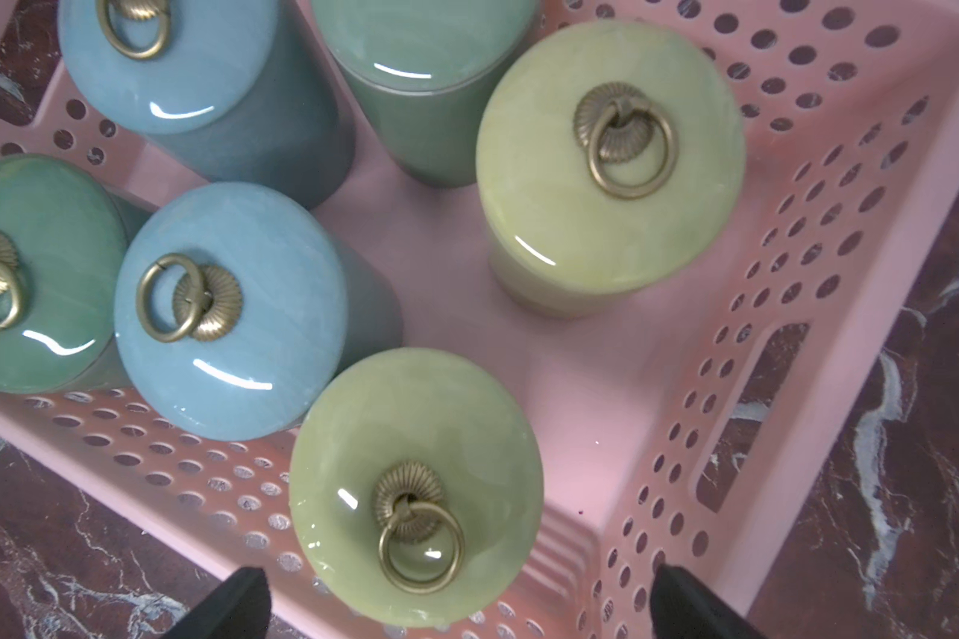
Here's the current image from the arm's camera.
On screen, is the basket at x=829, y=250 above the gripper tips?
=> yes
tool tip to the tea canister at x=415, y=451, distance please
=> roughly 3.6 cm
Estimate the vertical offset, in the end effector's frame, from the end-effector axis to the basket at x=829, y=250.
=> up by 5.6 cm
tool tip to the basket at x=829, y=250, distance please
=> roughly 16.0 cm
